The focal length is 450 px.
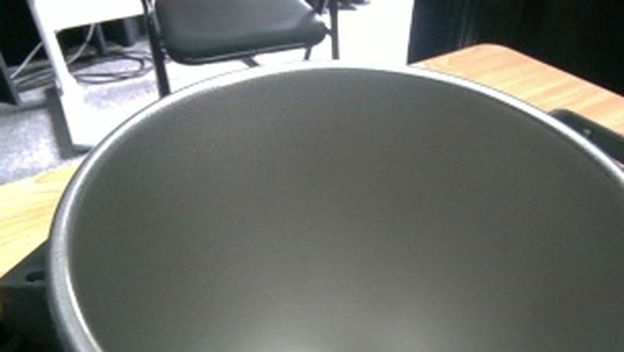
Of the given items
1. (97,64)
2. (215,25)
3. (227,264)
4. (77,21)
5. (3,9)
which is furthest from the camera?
(97,64)

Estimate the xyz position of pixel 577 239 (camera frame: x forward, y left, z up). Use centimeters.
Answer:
(8.2, -4.8, -1.2)

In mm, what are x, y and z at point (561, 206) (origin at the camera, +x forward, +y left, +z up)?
(85, -47, -6)

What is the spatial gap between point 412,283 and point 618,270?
4.6 centimetres

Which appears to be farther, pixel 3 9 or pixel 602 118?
pixel 3 9

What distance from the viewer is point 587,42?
4.201 feet

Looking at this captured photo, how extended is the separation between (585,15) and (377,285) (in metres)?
1.443

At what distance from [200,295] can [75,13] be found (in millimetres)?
1705

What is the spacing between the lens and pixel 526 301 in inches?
3.51

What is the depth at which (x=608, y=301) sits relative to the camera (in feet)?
0.238

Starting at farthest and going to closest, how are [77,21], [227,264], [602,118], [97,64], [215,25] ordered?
[97,64], [77,21], [215,25], [602,118], [227,264]

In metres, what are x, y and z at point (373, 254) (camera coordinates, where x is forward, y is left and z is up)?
(0.114, -0.016, -0.020)

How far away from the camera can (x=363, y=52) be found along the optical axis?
76.92 inches

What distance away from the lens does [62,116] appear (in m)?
1.564

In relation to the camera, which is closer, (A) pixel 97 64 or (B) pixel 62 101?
(B) pixel 62 101

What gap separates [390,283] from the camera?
0.373 ft

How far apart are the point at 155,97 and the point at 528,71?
144.5cm

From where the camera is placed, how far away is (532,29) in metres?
1.415

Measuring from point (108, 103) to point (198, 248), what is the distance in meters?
1.710

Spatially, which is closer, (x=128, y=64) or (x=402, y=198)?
(x=402, y=198)

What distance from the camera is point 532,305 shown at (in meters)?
0.088

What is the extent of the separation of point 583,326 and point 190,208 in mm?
75

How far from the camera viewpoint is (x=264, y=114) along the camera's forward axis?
0.323 ft
